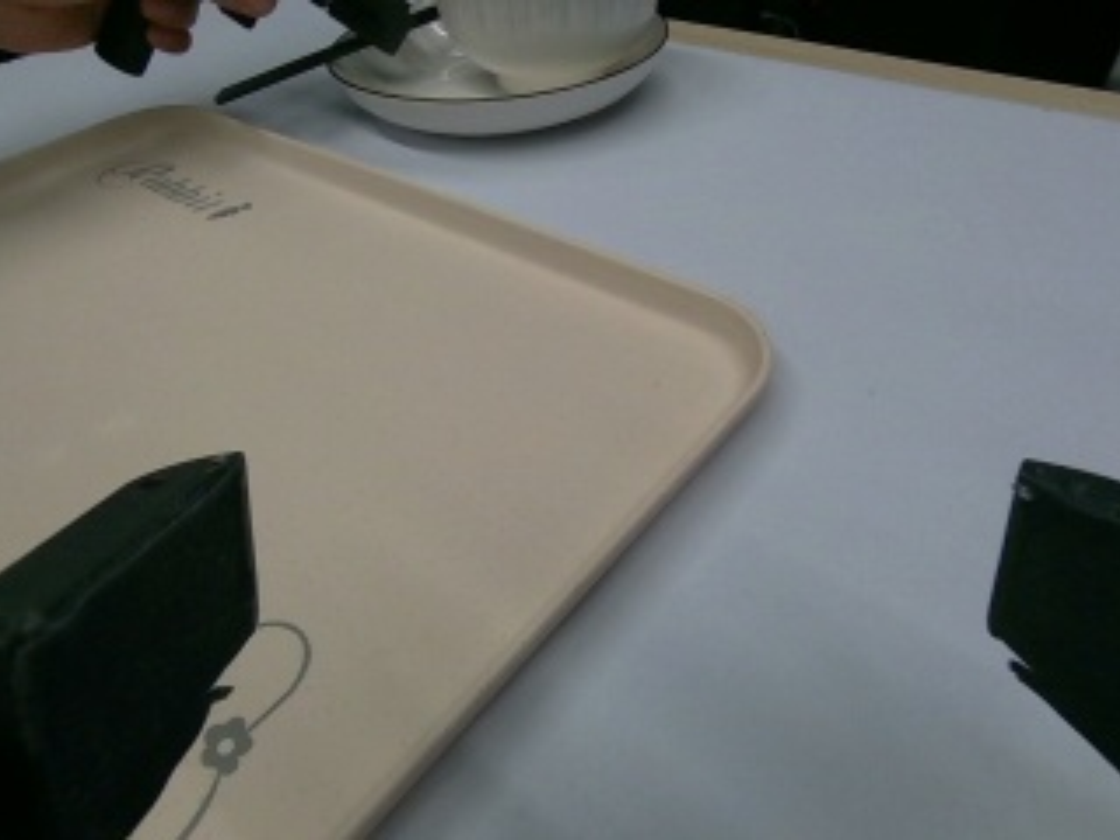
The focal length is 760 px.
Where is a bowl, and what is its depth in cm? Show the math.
Pixel: (544, 43)
Opposite edges: (460, 47), (631, 47)
Span in the image = 631 − 460 = 171 px
Actual span ≈ 9.0 cm
Depth = focal length × actual span ÷ span in the image = 760 × 9.0 ÷ 171 = 40.0 cm
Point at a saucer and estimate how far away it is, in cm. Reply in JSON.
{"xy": [418, 106], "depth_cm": 35.3}
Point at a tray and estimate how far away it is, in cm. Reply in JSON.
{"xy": [173, 292], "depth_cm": 29.4}
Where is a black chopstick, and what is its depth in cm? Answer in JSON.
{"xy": [250, 82], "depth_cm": 41.1}
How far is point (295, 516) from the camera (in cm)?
21.0
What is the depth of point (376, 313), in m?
0.273
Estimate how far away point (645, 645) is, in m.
0.176
